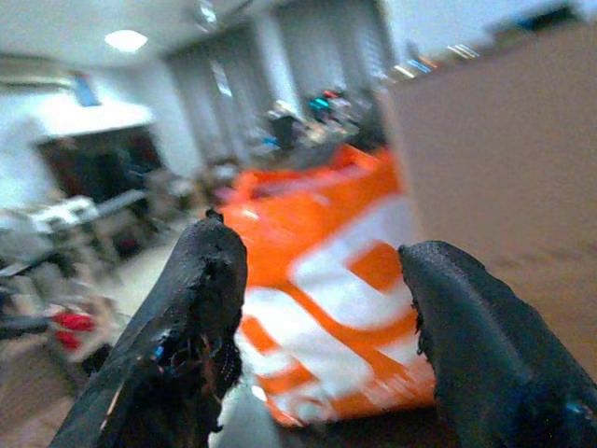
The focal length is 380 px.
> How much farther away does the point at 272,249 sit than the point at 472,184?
approx. 8.2 inches
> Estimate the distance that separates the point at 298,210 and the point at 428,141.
approx. 8.1 inches
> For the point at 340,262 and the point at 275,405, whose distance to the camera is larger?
the point at 275,405
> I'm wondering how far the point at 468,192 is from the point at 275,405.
approx. 16.9 inches
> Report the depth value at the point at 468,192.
approx. 10.4 inches
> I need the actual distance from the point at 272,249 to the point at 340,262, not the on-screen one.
approx. 3.5 inches
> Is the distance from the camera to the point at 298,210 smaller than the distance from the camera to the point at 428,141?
no
